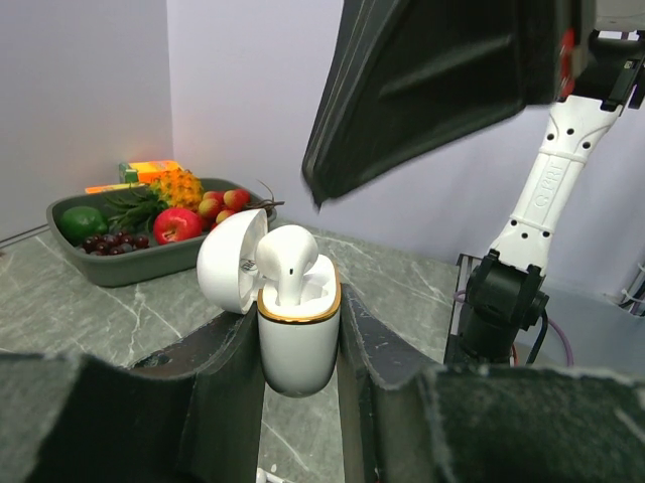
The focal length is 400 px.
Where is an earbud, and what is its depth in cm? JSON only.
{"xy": [287, 252], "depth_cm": 10.5}
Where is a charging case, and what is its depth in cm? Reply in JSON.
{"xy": [298, 336], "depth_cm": 9.8}
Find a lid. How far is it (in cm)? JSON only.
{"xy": [229, 276], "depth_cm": 9.6}
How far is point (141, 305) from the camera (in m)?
0.555
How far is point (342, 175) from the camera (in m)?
0.121
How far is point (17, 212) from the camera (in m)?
0.701
